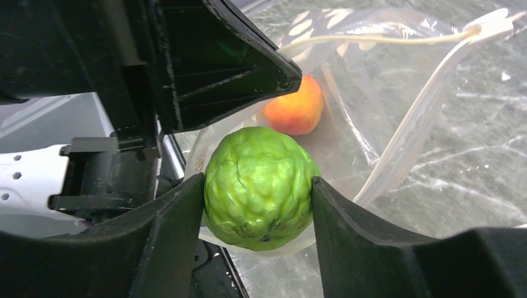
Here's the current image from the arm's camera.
the peach lateral side relative to the gripper = right
fingertip-to-bumpy green lime distance (mm) = 27
fingertip plane to the peach (mm) = 147
